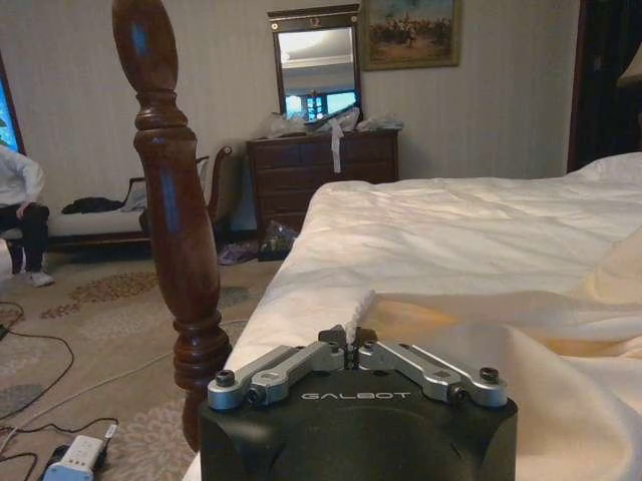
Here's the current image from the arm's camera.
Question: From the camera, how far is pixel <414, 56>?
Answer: 332.2 centimeters

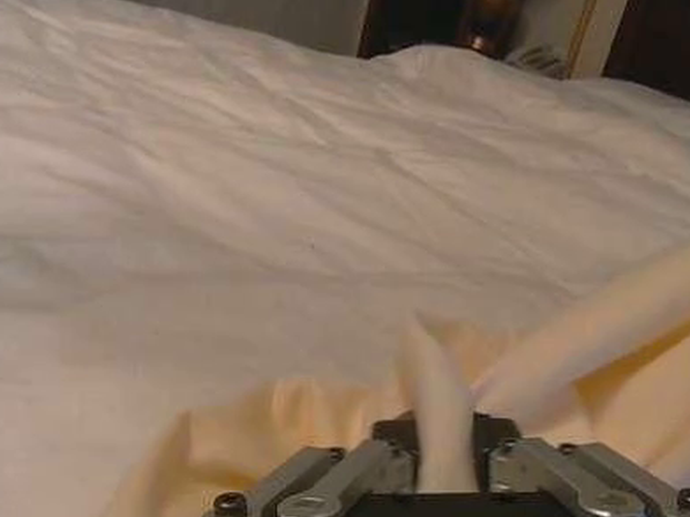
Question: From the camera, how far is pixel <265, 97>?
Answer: 93.5 centimeters

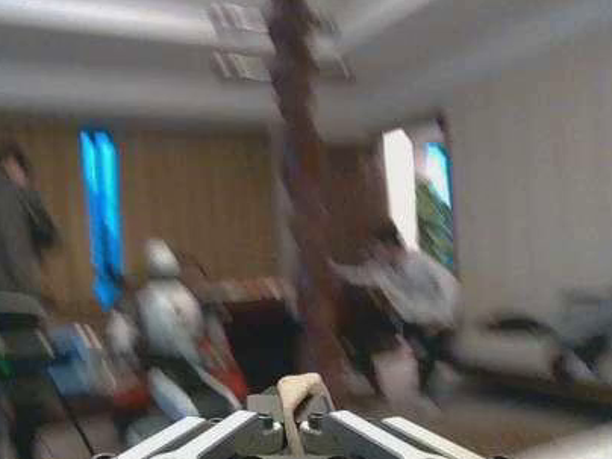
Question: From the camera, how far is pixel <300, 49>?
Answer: 107.6 centimeters

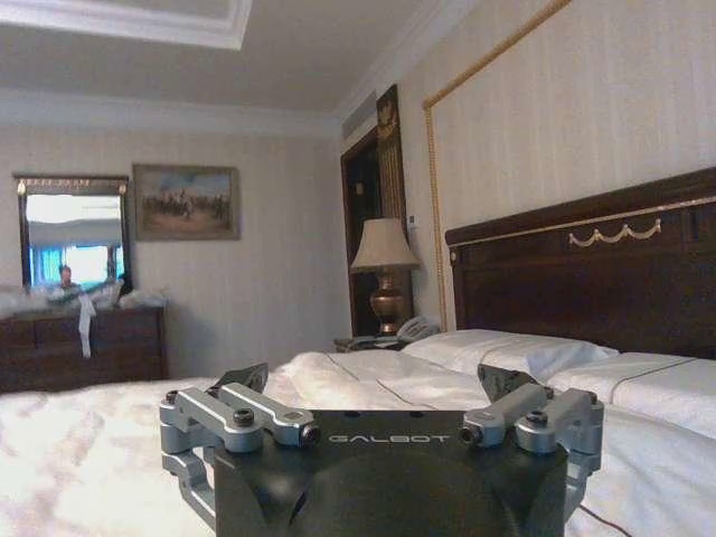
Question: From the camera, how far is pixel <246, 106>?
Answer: 373.5 centimeters

